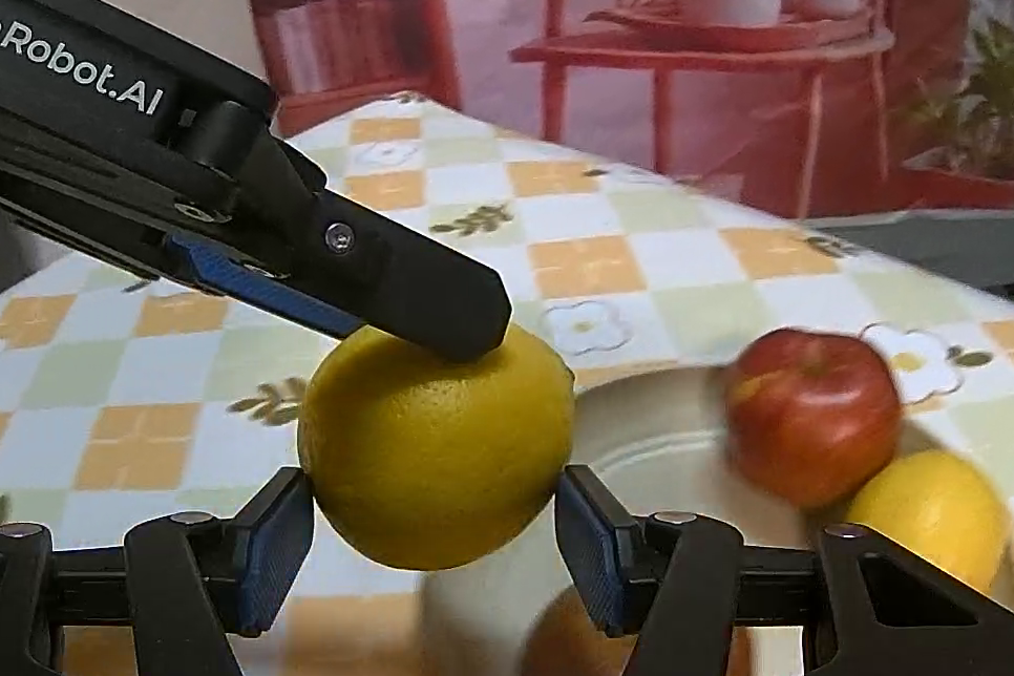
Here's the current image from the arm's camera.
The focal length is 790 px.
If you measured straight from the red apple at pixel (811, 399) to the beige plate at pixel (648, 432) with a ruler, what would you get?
7.4 centimetres
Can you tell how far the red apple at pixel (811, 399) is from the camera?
22.6 centimetres
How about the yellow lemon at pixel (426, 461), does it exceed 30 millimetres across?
yes
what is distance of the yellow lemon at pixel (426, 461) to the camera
12.6 centimetres
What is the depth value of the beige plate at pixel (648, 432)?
28.6 centimetres
